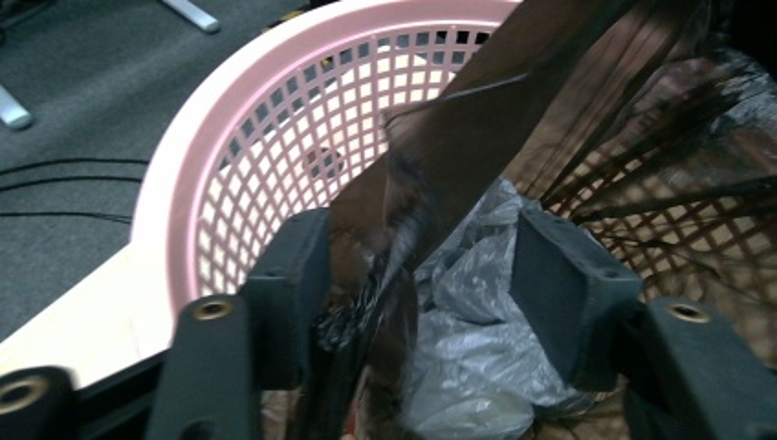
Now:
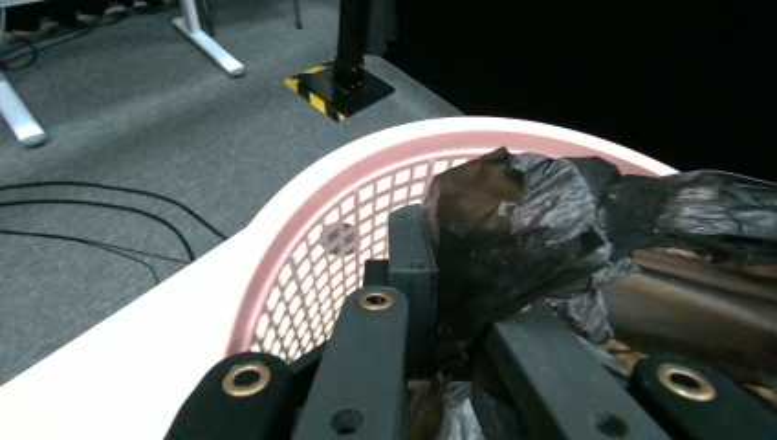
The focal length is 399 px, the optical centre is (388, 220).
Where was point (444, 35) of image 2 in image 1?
out of view
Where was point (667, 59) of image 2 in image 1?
out of view
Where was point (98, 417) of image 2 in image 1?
[111, 341]
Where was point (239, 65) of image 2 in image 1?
[212, 19]
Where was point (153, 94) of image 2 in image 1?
[130, 62]
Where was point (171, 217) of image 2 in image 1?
hidden
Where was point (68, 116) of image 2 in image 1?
[50, 94]
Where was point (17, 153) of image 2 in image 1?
[7, 137]
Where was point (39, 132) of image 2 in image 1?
[24, 114]
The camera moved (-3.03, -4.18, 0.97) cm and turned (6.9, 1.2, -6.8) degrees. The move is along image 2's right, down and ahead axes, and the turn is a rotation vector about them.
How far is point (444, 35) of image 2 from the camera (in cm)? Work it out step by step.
Same point in image 1: out of view, so can't triangulate
Estimated depth ~ 147.5 cm
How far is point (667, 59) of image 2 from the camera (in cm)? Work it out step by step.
Same point in image 1: out of view, so can't triangulate
Estimated depth ~ 97.5 cm
